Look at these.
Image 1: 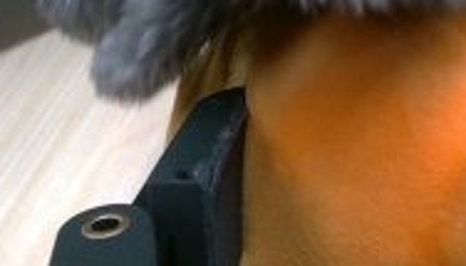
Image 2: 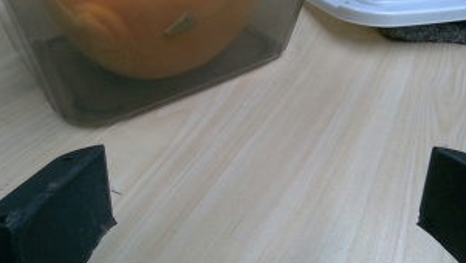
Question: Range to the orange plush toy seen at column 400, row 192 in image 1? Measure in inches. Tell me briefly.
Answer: 3.0 inches.

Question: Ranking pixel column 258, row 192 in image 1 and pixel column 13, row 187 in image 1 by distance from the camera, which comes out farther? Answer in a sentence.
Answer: Pixel column 13, row 187 in image 1 lies farther out.

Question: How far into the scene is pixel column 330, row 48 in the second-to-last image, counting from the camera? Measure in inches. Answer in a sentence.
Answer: The camera is 3.2 inches from pixel column 330, row 48 in the second-to-last image.

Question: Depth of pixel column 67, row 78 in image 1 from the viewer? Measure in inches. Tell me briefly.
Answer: Roughly 11.9 inches from the viewpoint.

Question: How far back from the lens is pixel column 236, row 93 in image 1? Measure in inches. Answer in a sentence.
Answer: It's 3.8 inches away.

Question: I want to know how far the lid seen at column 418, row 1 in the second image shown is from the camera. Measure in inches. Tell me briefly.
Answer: 12.7 inches.

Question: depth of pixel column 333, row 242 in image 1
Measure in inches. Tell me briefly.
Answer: About 3.1 inches from the camera.

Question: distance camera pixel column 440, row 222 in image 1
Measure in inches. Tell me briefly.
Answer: 2.9 inches or so.

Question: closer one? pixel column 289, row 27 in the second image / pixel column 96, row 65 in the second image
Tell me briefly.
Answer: Pixel column 96, row 65 in the second image, it seems.

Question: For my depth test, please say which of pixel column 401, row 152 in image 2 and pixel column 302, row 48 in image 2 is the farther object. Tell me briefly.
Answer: Pixel column 302, row 48 in image 2, by depth.

